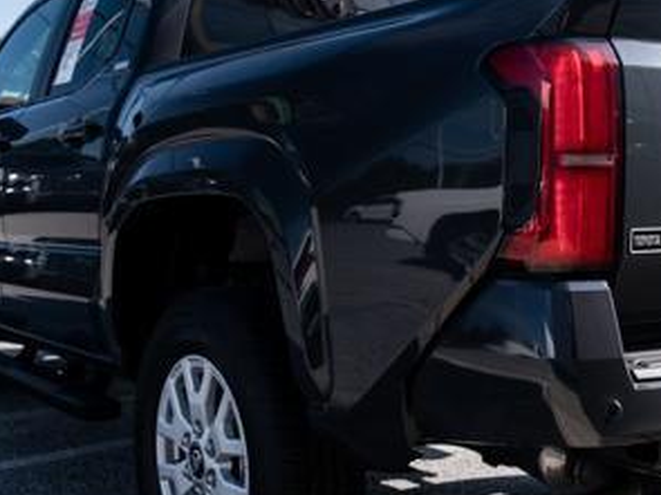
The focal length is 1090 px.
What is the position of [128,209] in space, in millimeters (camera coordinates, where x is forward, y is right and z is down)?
(3276, -587, -114)

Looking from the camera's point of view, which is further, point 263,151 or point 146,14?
point 146,14

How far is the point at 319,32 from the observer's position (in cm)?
255

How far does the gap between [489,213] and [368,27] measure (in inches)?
23.7

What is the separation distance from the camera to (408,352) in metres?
2.20

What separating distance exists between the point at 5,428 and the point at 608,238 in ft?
12.6

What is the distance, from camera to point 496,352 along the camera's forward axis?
6.56 ft

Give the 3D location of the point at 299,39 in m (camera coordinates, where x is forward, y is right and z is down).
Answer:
(2.62, -0.07, -0.50)

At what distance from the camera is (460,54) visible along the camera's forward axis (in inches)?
83.5

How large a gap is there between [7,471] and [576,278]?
3122 millimetres

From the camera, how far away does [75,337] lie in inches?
154

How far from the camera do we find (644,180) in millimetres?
2020

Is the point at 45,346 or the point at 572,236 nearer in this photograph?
the point at 572,236

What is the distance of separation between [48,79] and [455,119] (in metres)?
2.64

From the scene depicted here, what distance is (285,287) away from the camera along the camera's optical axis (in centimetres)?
256

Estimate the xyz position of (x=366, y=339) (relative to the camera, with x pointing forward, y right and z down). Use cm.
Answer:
(230, 8, 19)

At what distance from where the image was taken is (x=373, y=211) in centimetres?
228

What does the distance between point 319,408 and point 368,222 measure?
0.46 m

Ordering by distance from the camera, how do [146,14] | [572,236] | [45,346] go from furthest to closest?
[45,346] → [146,14] → [572,236]

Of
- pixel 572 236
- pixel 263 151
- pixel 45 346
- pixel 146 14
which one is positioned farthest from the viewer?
pixel 45 346

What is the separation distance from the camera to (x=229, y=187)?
2740 mm

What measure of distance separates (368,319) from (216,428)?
744 millimetres

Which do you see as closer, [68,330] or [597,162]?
[597,162]
